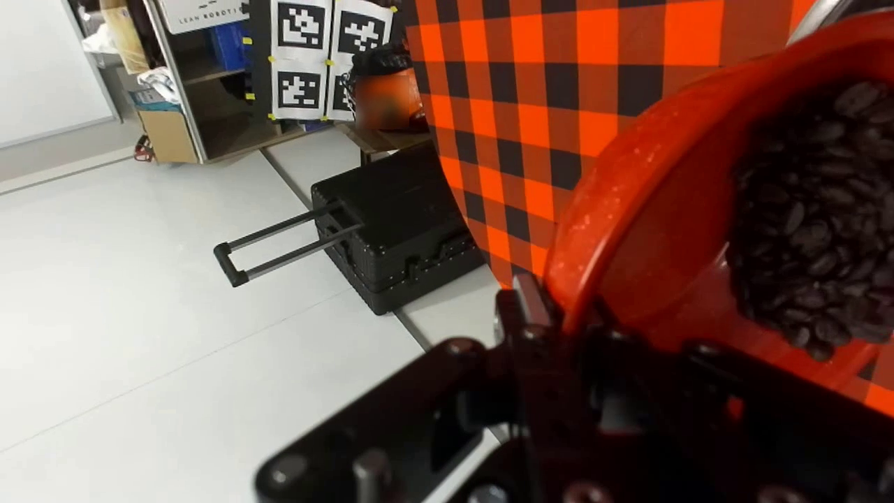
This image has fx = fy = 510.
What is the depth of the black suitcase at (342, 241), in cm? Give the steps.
Actual size ≈ 46.7 cm
Edges: (316, 183), (374, 313)
Apparent size = √((374 − 316)² + (313 − 183)²) = 142 px
Depth = focal length × actual size ÷ apparent size = 510 × 46.7 ÷ 142 = 167.7 cm
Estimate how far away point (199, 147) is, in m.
2.227
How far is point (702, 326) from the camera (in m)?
0.220
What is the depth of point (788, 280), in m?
0.200
